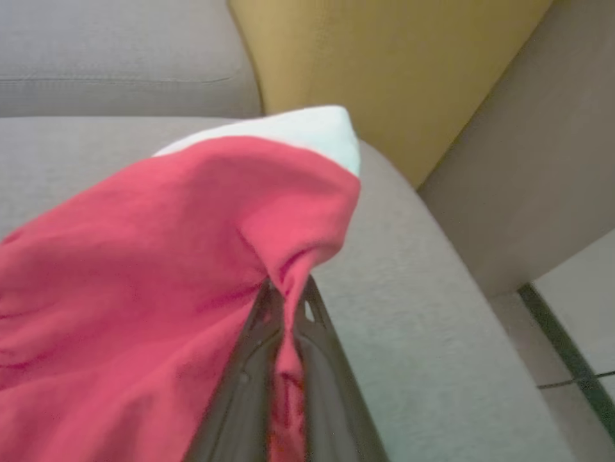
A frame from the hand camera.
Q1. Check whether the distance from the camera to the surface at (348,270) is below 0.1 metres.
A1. no

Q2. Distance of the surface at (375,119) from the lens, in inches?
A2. Estimated at 17.3 inches.

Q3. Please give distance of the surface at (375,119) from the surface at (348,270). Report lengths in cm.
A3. Best guess: 28.9 centimetres.

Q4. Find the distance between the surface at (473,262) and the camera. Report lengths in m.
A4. The camera is 0.586 metres from the surface at (473,262).

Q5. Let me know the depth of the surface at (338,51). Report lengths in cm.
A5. Looks like 36.9 centimetres.

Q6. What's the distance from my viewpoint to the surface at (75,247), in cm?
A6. I'd say 12.4 centimetres.

